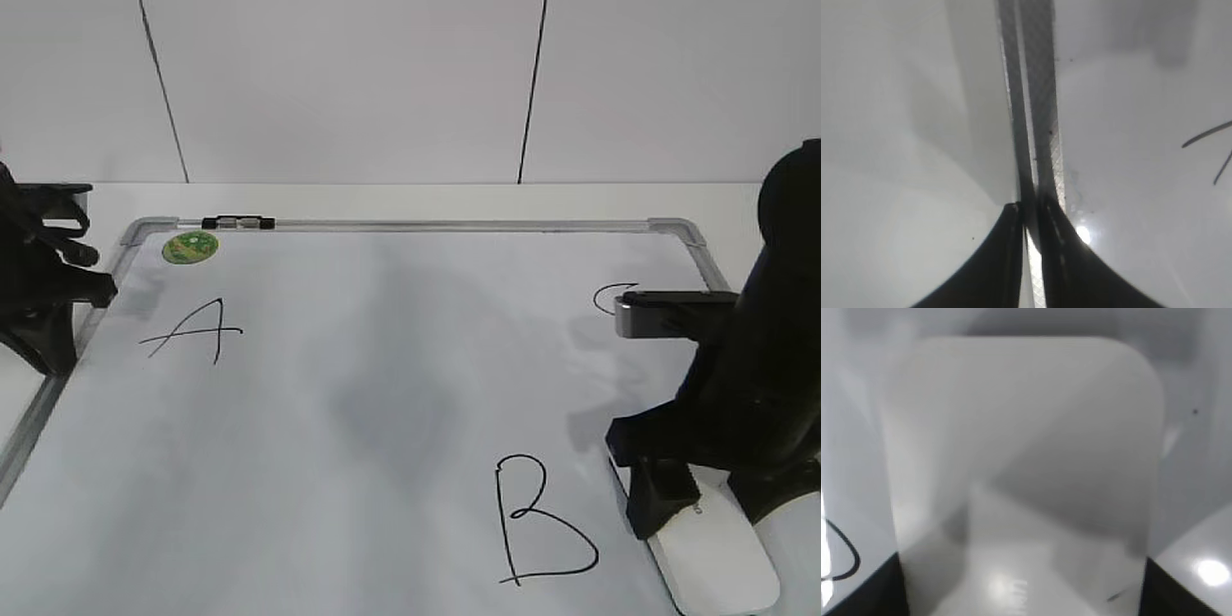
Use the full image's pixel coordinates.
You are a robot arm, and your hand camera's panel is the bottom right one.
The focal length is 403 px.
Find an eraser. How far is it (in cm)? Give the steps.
Location: (1021, 473)
Endpoints: (894, 520), (1150, 520)
Span in pixels = 1150 − 894 = 256 px
Actual span ≈ 6.1 cm
Distance from the camera = focal length × actual span / span in pixels = 403 × 6.1 / 256 = 9.6 cm
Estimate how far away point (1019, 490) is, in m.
0.094
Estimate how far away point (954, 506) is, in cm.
9.7
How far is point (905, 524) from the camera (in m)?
0.099
